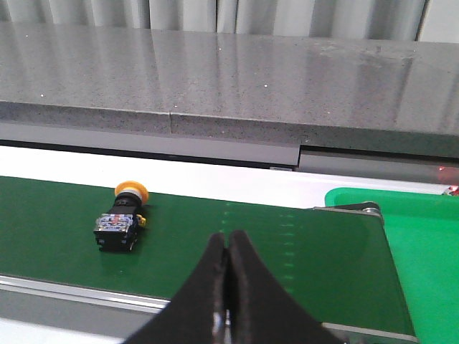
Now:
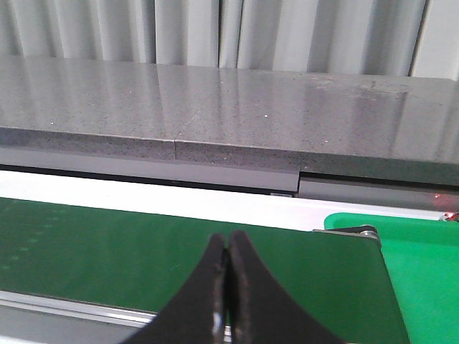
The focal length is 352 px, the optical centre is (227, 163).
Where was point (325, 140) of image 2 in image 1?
[328, 112]
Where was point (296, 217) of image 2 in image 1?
[296, 192]
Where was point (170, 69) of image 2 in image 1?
[165, 35]
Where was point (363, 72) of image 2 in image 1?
[368, 37]
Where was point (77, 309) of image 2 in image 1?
[71, 293]
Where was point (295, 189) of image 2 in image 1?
[295, 163]
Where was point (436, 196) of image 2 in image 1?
[440, 168]
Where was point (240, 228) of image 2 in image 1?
[238, 206]
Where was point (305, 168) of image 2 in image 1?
[306, 142]
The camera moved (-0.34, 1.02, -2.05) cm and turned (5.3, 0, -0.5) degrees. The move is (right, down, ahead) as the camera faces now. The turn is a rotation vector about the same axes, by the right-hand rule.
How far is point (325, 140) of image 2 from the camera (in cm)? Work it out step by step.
Same point in image 1: (328, 112)
Lens distortion: small
Corrected for the turn = (328, 112) rotated by (-5.3, 0, 0.5) degrees = (327, 146)
Parallax in y = 146 - 140 = 6 px, too small to triangulate
Depth ~ 62.3 cm
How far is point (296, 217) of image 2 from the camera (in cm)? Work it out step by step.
Same point in image 1: (296, 192)
Lens distortion: small
Corrected for the turn = (296, 192) rotated by (-5.3, 0, 0.5) degrees = (296, 226)
Parallax in y = 226 - 217 = 9 px, too small to triangulate
Depth ~ 57.5 cm
